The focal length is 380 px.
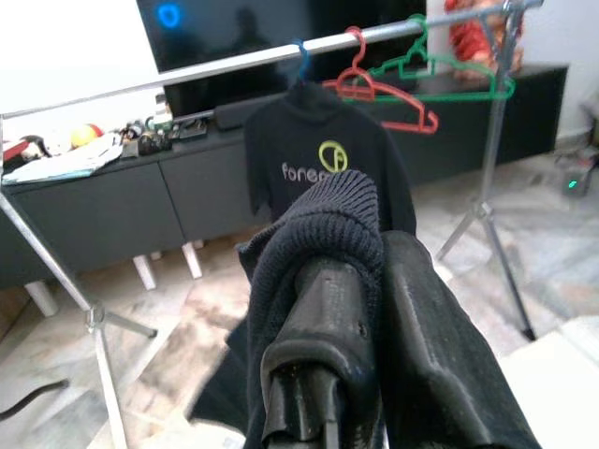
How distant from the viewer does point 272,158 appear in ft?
3.01

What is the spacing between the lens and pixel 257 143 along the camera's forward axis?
0.92 m

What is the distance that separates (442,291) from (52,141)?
171.4 centimetres

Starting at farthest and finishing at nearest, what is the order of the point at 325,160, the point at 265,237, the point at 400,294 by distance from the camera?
the point at 325,160 > the point at 265,237 > the point at 400,294

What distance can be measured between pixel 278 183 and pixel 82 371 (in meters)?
0.93

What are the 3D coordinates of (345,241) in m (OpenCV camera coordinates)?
(0.009, 0.004, 0.071)

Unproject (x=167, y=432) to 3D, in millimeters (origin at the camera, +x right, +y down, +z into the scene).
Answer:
(-349, 561, 974)

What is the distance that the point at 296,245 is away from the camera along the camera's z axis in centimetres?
7.5

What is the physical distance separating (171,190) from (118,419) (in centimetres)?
70.3

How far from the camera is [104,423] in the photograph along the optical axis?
102.8cm

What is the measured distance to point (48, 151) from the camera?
57.02 inches

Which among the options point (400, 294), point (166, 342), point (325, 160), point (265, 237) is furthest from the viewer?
point (166, 342)

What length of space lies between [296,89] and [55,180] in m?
0.89

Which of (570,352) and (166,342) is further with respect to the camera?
(166,342)

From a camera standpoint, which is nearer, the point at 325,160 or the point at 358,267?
the point at 358,267

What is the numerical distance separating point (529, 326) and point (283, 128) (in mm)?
867

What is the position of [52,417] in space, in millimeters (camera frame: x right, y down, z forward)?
(-716, 577, 1076)

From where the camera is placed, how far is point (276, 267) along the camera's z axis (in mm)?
77

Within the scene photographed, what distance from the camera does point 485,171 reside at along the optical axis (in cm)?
104.3

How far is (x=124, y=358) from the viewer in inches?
48.65

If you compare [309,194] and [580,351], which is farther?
[580,351]

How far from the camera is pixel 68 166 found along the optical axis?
1.20 meters

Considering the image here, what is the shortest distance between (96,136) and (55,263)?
0.77m
